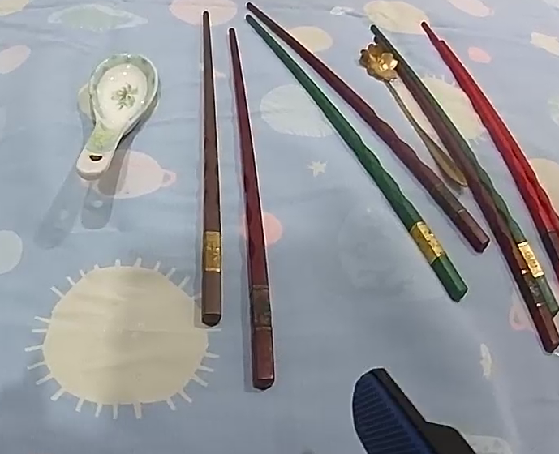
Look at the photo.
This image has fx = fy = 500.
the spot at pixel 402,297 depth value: 20.7 centimeters
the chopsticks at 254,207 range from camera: 22.5 centimeters
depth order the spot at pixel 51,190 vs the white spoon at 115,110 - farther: the white spoon at 115,110
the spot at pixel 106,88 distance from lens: 26.6 centimeters
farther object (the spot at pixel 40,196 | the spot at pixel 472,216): the spot at pixel 472,216
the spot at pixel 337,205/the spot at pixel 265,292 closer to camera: the spot at pixel 265,292
